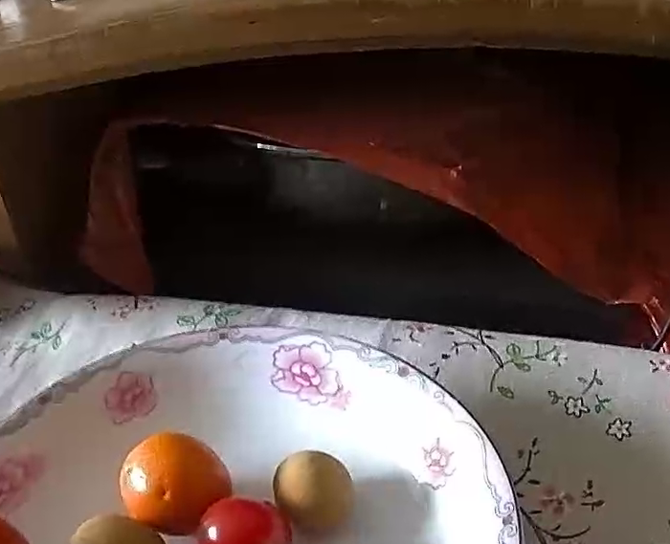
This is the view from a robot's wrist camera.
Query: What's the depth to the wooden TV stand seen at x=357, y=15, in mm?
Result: About 251mm.
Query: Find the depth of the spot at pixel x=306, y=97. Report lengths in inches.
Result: I'd say 14.4in.
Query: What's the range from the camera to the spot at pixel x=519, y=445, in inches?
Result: About 9.4in.
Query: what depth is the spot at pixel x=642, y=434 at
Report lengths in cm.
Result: It's about 23.4cm away.
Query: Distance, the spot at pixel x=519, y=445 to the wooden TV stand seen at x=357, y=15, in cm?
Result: It comes to 16.3cm.
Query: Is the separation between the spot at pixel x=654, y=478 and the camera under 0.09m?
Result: No
